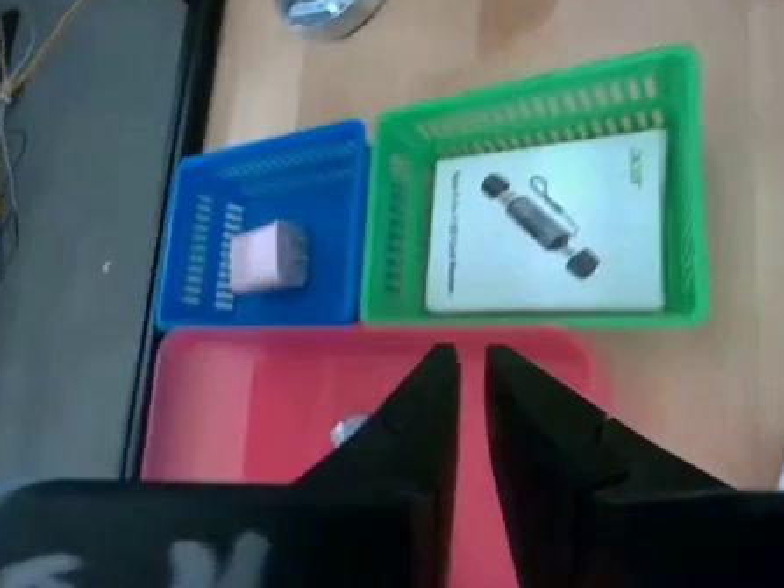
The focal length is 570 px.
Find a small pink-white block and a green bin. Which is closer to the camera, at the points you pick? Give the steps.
Small pink-white block: at (265, 258), depth ~ 35.5 cm
Green bin: at (537, 111), depth ~ 27.3 cm
Comparison: 27.3 < 35.5
Closer to the camera: green bin
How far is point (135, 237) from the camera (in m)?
2.110
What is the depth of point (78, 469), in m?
2.020
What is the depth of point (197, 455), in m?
0.347
